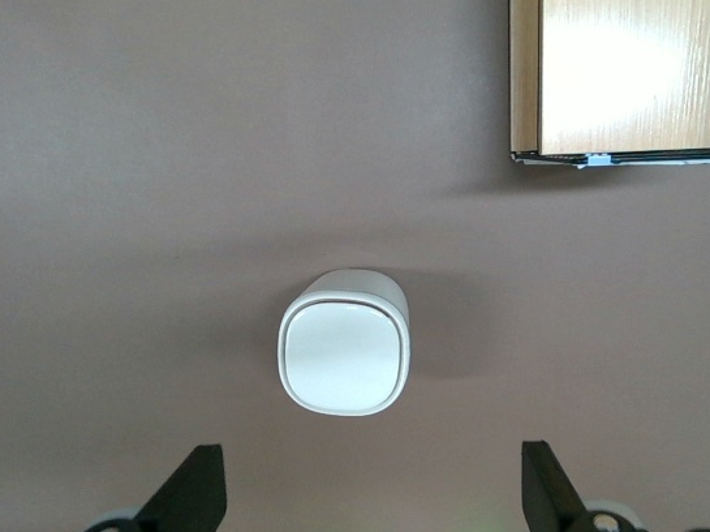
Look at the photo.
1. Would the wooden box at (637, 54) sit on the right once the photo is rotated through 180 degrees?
No
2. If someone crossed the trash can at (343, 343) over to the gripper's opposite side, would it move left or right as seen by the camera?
Right
